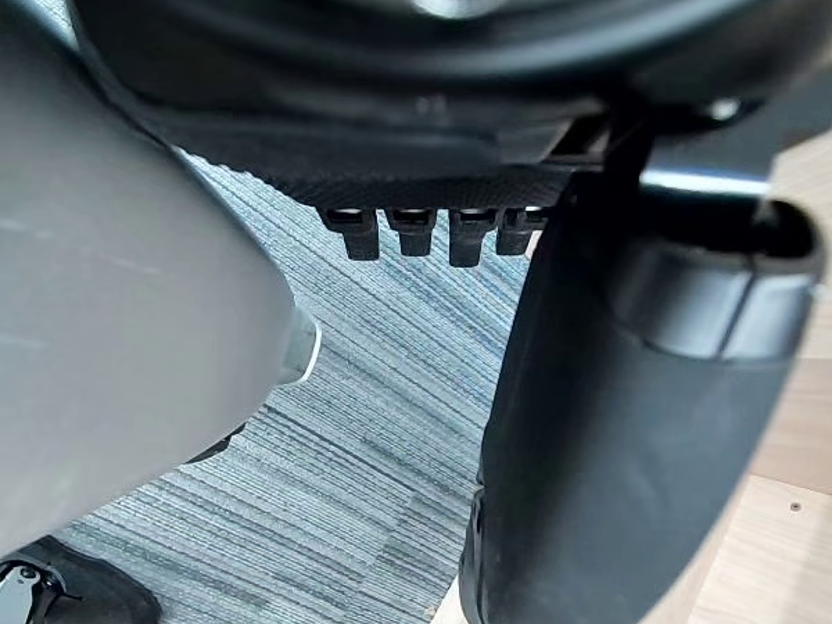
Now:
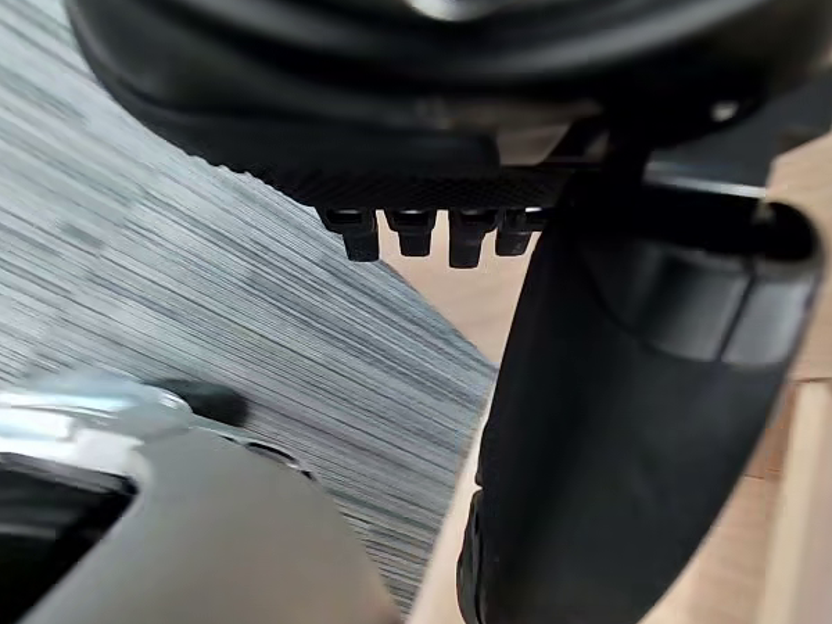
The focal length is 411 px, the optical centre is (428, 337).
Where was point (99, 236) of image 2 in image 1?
hidden
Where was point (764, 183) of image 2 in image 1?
on the gripper
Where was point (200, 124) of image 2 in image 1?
on the gripper
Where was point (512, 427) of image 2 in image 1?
on the gripper
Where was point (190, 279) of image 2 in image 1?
hidden
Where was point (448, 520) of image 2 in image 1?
hidden
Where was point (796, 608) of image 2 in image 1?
out of view
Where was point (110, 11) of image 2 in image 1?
on the gripper
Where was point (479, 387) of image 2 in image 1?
hidden
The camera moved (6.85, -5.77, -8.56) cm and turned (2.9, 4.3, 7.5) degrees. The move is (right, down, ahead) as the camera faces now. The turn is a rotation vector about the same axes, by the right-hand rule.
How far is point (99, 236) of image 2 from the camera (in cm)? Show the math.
In image 1: hidden, so can't triangulate
Depth by eye ≈ 49.0 cm
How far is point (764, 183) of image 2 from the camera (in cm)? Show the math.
In image 1: it moves with the camera, so can't triangulate
Depth by eye ≈ 4.7 cm
